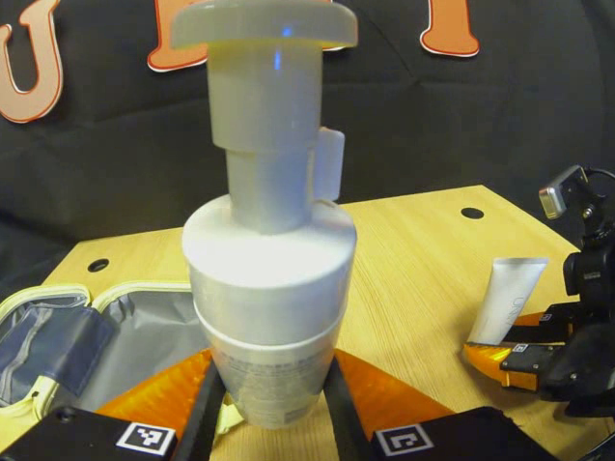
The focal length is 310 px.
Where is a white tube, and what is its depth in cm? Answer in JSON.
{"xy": [514, 271], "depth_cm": 21.5}
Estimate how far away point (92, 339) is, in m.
0.345
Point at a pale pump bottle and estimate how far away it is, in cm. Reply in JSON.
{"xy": [269, 237], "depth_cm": 7.9}
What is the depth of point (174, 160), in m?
0.602
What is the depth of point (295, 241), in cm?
7.8
